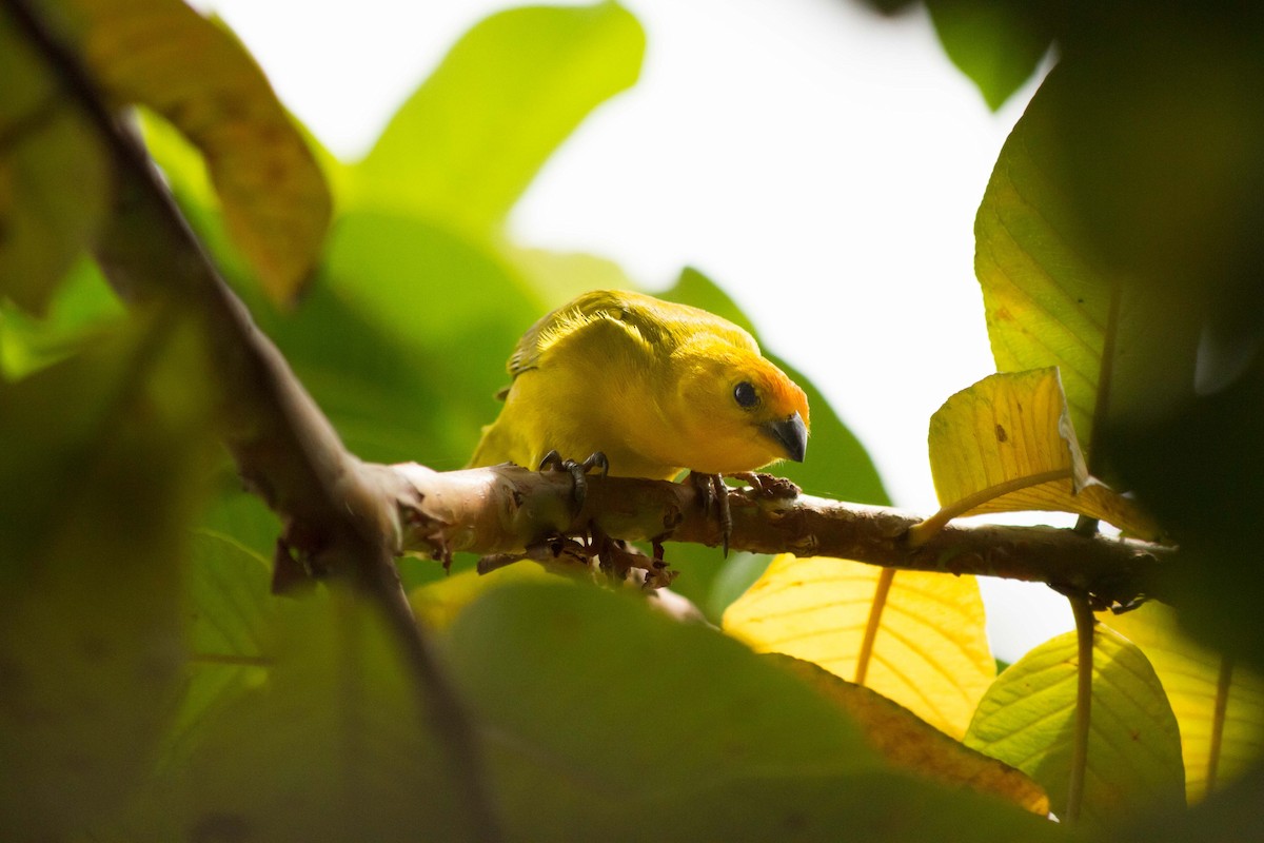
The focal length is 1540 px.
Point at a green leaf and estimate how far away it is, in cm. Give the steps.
Pixel: (1041, 273)
Endpoints: (1015, 126), (1086, 448)
Span in the image = √((1086 − 1015)² + (448 − 126)²) = 330 px
Physical span ≈ 9.5 cm
Distance from the camera = focal length × physical span / span in the image = 1540 × 9.5 / 330 = 44.3 cm
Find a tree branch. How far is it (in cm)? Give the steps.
Pixel: (763, 527)
Endpoints: (396, 489), (1173, 565)
Span in the image = √((1173 − 396)² + (565 − 489)²) = 781 px
Physical span ≈ 24.1 cm
Distance from the camera = focal length × physical span / span in the image = 1540 × 24.1 / 781 = 47.5 cm
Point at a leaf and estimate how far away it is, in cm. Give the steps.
Pixel: (1077, 279)
Endpoints: (1020, 120), (1111, 473)
Span in the image = √((1111 − 1020)² + (473 − 120)²) = 365 px
Physical span ≈ 9.4 cm
Distance from the camera = focal length × physical span / span in the image = 1540 × 9.4 / 365 = 39.7 cm
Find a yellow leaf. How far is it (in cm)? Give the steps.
Pixel: (921, 742)
Endpoints: (769, 657), (1047, 812)
Span in the image = √((1047 − 769)² + (812 − 657)²) = 318 px
Physical span ≈ 8.4 cm
Distance from the camera = focal length × physical span / span in the image = 1540 × 8.4 / 318 = 40.7 cm
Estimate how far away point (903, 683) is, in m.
0.526
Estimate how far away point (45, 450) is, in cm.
26.5
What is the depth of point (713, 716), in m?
0.273
